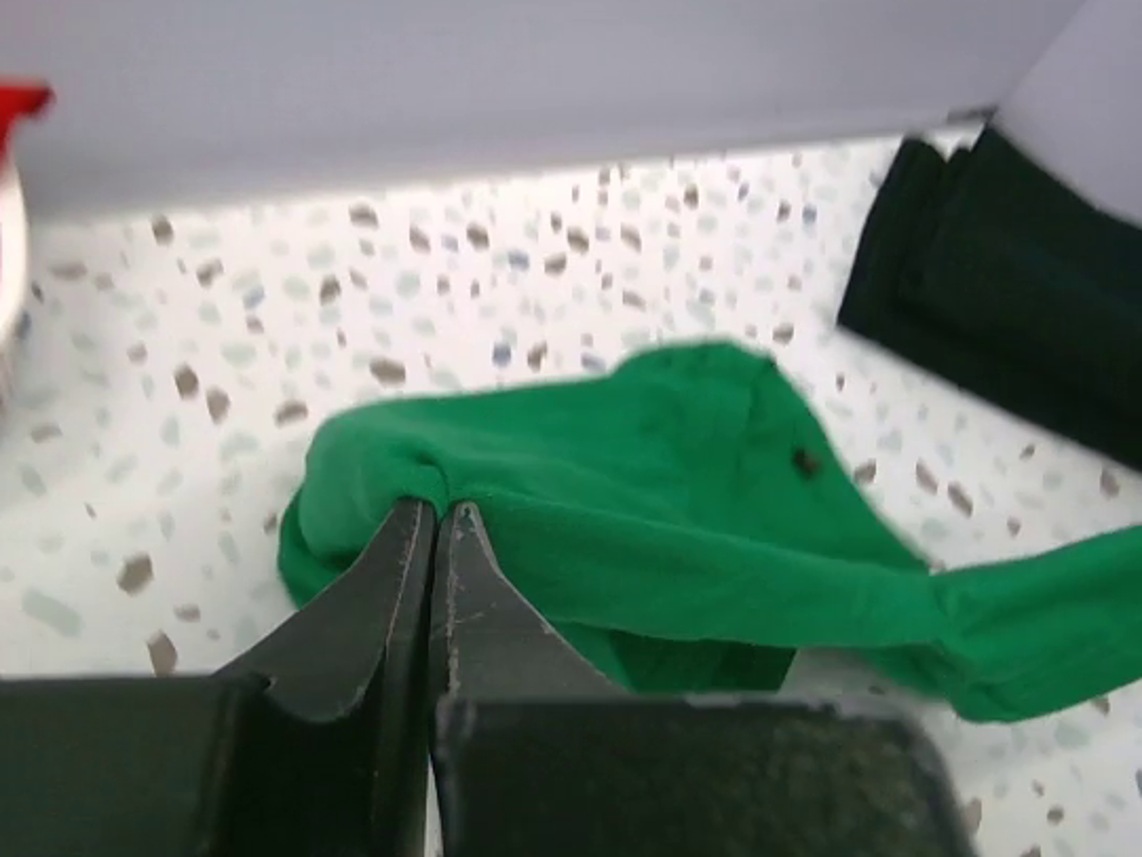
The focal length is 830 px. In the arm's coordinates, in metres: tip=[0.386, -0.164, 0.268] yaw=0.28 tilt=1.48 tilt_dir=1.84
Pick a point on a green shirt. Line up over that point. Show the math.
Green shirt: pixel (642, 480)
Spot straight below the gripper: (373, 788)
Offset right in the picture ≈ 0.132 m
Offset up in the picture ≈ 0.150 m
Picture right, in the arm's axes = (cos(yaw), sin(yaw)) = (cos(0.28), sin(0.28)) = (0.961, 0.276)
Picture up, in the arm's axes = (-sin(yaw), cos(yaw)) = (-0.276, 0.961)
Move = offset right × picture right + offset up × picture up = 0.132 × (0.961, 0.276) + 0.150 × (-0.276, 0.961) = (0.085, 0.181) m
Goal = tip + move = (0.386, -0.164) + (0.085, 0.181) = (0.471, 0.017) m
Length of the move = √(0.085² + 0.181²) = 0.200 m
Lined up to begin with (within 0.02 m)? 0.200 ≥ 0.02, so no
